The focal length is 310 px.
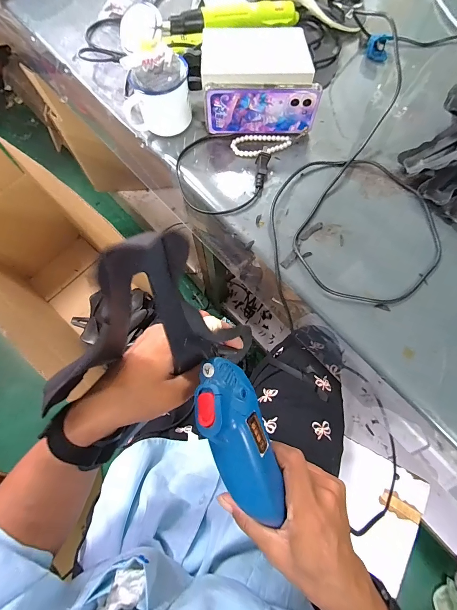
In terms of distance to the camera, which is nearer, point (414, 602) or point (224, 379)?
point (224, 379)

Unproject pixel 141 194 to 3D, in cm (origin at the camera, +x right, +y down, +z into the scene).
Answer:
(-35.3, -44.6, 126.4)

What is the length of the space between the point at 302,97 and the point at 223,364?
1.387 ft

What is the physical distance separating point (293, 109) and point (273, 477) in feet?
1.597

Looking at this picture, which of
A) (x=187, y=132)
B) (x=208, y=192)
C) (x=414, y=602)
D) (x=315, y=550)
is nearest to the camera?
(x=315, y=550)

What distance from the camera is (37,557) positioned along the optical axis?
27.3 cm

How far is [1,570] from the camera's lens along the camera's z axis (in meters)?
0.216

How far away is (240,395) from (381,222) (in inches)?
14.59

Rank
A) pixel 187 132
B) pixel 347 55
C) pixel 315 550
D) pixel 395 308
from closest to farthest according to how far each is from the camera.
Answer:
pixel 315 550 < pixel 395 308 < pixel 187 132 < pixel 347 55

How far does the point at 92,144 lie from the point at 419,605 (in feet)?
6.237

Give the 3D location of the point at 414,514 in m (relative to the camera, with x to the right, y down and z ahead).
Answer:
(0.309, 0.348, 0.518)

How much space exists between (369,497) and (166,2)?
103.3cm

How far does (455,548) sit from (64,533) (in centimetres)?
112.1

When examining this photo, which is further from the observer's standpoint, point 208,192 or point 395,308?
point 208,192

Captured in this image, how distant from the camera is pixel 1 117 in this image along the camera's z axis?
1.635 meters

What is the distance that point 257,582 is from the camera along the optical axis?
338 mm

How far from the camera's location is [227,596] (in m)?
0.255

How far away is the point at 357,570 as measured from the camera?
24.1 centimetres

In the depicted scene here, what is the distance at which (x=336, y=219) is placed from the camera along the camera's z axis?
464mm

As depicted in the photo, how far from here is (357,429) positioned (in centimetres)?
100.7

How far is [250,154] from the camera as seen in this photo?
498 millimetres

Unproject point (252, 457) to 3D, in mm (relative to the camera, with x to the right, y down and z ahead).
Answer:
(17, 110, 224)

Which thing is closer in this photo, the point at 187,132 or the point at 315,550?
the point at 315,550
